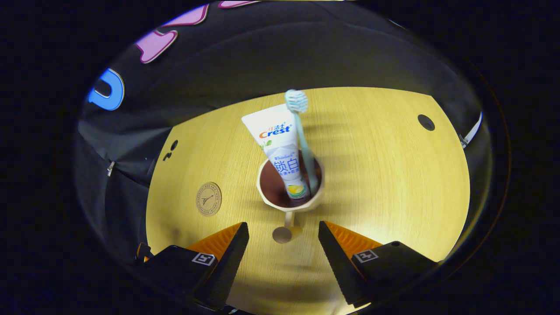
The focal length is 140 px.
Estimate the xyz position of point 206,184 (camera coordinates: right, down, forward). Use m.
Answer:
(-0.191, 0.067, 0.324)

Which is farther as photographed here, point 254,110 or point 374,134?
point 254,110

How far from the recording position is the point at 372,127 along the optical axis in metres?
0.249

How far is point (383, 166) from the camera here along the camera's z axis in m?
0.212

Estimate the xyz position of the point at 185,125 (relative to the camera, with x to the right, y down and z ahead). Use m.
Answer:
(-0.437, -0.188, 0.519)

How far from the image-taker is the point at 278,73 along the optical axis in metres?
0.280

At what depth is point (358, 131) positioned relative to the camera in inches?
10.15

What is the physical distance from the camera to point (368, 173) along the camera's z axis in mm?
218

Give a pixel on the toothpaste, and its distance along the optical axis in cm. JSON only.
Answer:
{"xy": [278, 149], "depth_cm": 13.1}

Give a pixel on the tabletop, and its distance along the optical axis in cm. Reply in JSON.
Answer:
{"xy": [385, 175], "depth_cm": 20.4}

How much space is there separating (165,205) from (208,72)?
506 millimetres

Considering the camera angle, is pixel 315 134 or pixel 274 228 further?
pixel 315 134

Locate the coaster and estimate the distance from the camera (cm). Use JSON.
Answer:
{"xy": [208, 198], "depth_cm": 30.3}

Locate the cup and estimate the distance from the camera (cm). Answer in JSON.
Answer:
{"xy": [272, 185], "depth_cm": 18.4}

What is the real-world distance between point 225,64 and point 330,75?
0.252 metres

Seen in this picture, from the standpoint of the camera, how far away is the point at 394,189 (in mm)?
187

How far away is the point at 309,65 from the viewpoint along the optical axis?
0.248 metres

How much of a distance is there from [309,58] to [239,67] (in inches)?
6.20

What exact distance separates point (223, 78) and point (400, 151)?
0.451m

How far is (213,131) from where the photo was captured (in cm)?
41.0
